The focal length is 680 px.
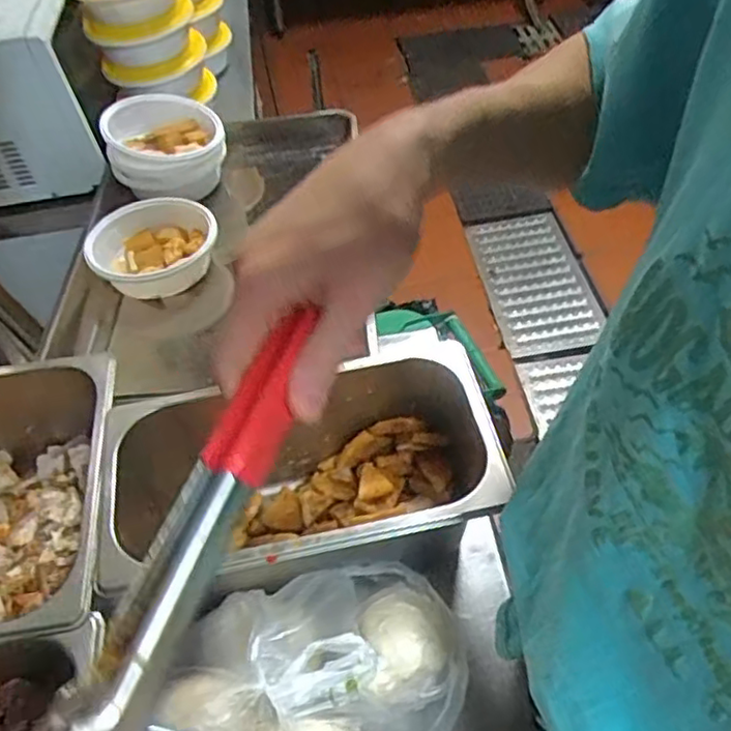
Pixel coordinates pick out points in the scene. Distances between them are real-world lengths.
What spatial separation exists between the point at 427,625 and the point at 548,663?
0.581 feet

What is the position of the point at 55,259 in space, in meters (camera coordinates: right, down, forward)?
(-0.513, -0.176, 1.132)

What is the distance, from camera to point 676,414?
0.938 feet

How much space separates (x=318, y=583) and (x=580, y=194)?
1.198 ft

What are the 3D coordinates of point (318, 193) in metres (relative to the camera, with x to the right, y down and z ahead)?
(-0.021, -0.077, 0.304)

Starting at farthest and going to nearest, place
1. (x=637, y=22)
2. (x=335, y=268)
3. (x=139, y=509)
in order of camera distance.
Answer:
(x=139, y=509) → (x=637, y=22) → (x=335, y=268)

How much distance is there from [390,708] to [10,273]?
958 mm

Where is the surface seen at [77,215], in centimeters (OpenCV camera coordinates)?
(-44.6, -23.2, 105.8)

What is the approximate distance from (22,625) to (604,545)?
394 mm

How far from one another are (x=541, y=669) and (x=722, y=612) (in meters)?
0.125

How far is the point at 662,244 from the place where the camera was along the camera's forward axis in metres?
0.293

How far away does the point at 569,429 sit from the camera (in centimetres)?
37.5

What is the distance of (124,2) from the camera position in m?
0.884

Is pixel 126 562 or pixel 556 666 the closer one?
pixel 556 666

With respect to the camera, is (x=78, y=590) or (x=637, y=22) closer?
(x=637, y=22)

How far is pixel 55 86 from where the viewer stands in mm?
898

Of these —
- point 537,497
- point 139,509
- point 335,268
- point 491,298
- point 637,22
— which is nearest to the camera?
point 335,268

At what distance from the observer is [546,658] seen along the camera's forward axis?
37.3 cm

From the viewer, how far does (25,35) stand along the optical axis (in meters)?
0.834

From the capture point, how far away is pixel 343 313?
302 millimetres

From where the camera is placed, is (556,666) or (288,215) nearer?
(288,215)

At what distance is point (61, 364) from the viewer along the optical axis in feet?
2.070

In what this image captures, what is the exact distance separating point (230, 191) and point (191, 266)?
0.938 ft
